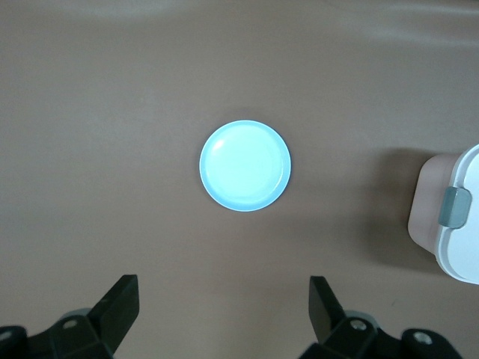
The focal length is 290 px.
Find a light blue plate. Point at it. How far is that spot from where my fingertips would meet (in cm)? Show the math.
Where the fingertips would meet: at (223, 292), depth: about 16.4 cm
Light blue plate: at (245, 160), depth: about 60.3 cm
Ahead = object depth - fingertip depth = 60.3 - 16.4 = 43.9 cm
Right of the fingertips: about 1.7 cm
Down from the fingertips: about -10.8 cm
Distance = sqrt(ahead^2 + right^2 + down^2) = sqrt(43.9^2 + 1.7^2 + (-10.8)^2) = 45.2 cm
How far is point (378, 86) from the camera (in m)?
0.59
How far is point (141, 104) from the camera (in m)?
0.60
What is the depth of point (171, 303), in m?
0.64
